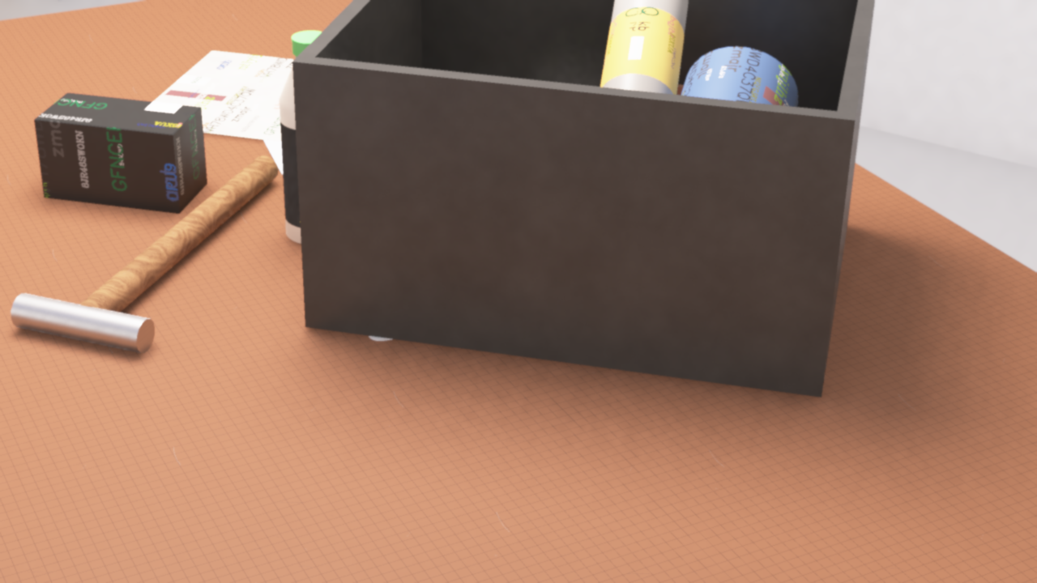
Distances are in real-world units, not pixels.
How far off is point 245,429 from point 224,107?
59.4 centimetres

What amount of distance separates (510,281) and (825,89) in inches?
14.09

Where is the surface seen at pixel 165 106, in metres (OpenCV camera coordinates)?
(-0.315, -0.165, 1.521)

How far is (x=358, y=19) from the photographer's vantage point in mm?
1321

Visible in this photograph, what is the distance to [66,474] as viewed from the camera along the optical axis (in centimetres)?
115.2

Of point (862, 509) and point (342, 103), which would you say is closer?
point (862, 509)

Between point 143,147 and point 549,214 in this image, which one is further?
point 143,147

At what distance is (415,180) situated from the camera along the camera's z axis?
124.5cm

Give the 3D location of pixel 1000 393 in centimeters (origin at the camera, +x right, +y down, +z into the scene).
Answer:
(35.8, 7.6, 126.4)

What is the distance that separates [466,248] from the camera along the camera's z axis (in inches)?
49.67

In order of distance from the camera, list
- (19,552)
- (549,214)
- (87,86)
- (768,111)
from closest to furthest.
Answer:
(19,552)
(768,111)
(549,214)
(87,86)

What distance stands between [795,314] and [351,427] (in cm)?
32.9

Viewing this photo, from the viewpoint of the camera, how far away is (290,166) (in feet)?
4.670

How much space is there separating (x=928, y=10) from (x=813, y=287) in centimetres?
288.6

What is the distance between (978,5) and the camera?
385.7 cm

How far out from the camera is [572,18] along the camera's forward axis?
146.5cm

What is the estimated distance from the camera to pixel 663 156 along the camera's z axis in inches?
46.87
